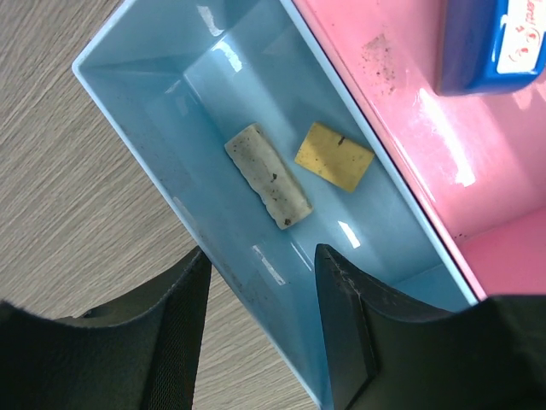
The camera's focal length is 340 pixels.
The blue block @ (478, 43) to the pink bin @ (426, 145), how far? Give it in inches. Roughly 2.1 in in a straight line.
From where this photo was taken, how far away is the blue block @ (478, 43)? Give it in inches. The depth is 4.5 in.
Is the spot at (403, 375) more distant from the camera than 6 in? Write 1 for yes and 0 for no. 0
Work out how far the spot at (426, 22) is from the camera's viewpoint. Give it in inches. Maybe 5.7 in.
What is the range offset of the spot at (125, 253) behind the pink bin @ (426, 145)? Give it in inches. 2.5 in, approximately.
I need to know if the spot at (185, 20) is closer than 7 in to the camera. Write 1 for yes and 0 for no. 1
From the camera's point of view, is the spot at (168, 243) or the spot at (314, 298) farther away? It's the spot at (168, 243).
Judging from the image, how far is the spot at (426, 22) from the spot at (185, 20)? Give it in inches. It comes to 4.1 in.
